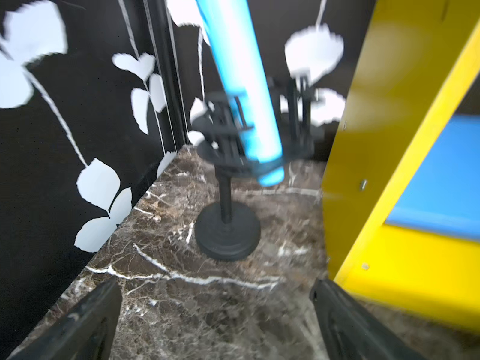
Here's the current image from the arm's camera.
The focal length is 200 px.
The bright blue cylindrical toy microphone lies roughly 12.6 centimeters from the fingertips.
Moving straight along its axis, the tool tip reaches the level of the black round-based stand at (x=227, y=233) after 17.6 centimeters.
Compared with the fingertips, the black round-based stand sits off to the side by 1.8 centimeters to the right.
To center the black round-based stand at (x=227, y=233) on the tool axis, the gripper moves 1.8 centimeters to the right and 12.7 centimeters down.
